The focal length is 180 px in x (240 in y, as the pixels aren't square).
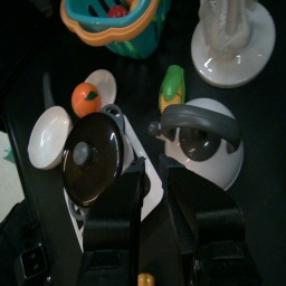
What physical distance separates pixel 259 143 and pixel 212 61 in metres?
0.14

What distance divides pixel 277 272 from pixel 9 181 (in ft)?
2.01

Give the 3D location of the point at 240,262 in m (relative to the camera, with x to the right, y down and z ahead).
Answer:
(0.037, 0.034, 0.066)

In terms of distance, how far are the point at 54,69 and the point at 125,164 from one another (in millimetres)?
383

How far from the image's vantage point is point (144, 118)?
0.36 metres

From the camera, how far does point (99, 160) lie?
10.25 inches

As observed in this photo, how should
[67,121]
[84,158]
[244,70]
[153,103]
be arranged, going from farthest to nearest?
1. [67,121]
2. [153,103]
3. [244,70]
4. [84,158]

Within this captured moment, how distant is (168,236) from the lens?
0.978 ft

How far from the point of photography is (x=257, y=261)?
0.24 meters

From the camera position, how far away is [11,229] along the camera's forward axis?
39.0 centimetres

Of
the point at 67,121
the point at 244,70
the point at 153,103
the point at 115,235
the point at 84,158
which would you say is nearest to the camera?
the point at 115,235

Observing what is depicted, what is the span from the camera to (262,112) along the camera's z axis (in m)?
0.28

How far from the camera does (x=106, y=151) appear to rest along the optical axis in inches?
10.23

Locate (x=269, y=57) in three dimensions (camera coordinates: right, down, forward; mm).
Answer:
(215, -108, 296)

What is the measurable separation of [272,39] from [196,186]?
0.31 metres

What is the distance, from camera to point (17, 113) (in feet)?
1.75

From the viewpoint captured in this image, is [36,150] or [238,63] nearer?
[238,63]

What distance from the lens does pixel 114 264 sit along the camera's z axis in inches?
2.67

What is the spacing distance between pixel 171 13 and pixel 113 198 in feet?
1.29

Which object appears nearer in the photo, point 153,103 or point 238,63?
point 238,63

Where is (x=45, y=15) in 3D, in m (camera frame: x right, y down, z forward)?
(-0.305, -0.295, 0.537)

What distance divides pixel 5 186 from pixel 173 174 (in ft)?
1.83
